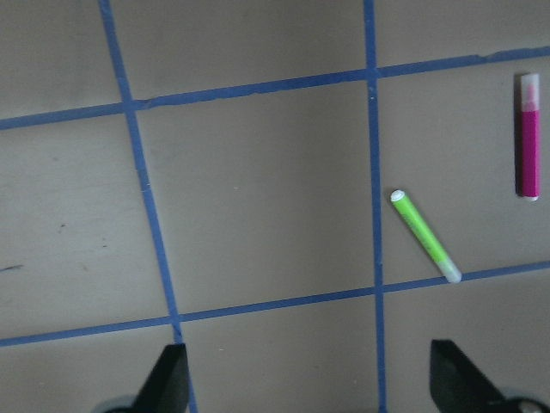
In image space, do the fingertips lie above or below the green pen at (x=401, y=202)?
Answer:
below
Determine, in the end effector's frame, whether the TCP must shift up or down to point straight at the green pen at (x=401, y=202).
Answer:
up
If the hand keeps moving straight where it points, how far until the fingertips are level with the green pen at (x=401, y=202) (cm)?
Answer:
26.5 centimeters
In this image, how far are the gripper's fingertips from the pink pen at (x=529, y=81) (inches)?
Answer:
15.2 inches
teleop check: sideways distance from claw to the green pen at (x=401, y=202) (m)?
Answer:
right 0.118 meters
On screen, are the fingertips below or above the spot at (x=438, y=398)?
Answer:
above
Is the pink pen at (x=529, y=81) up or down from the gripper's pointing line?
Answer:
up
